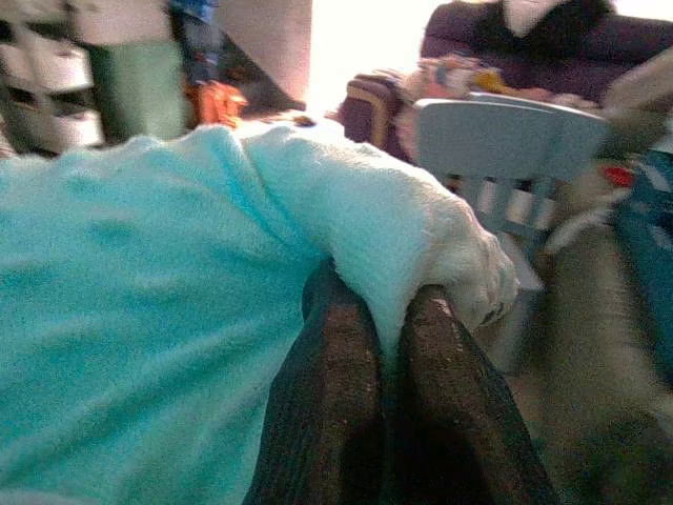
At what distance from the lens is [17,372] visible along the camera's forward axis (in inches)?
3.39

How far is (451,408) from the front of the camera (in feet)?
0.190

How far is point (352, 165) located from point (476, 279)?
0.035 meters

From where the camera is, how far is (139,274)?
100 mm

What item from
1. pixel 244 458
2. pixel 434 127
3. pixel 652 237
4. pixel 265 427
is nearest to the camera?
pixel 265 427

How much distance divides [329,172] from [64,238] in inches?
2.55

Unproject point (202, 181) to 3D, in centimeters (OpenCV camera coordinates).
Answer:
(-3.5, -1.7, 11.1)

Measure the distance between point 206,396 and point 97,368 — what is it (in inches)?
0.92

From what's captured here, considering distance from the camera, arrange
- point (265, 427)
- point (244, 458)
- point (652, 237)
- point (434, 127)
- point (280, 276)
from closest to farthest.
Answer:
1. point (265, 427)
2. point (244, 458)
3. point (280, 276)
4. point (652, 237)
5. point (434, 127)

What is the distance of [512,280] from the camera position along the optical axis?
0.393ft

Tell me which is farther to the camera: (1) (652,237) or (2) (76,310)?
(1) (652,237)

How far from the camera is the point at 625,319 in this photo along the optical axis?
0.772 m

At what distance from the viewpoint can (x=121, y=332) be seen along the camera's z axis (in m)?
0.094

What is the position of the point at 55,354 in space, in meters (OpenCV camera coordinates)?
(-0.059, 0.022, 0.088)

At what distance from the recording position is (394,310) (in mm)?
70

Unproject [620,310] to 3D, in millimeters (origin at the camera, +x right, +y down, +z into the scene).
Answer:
(522, 119, 789)

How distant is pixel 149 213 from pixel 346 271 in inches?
2.27

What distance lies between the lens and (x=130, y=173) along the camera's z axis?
11.4 cm

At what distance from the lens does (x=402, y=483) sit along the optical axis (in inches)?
2.66

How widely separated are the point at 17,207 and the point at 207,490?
8.4 centimetres

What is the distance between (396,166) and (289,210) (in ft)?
0.099

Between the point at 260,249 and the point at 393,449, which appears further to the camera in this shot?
the point at 260,249
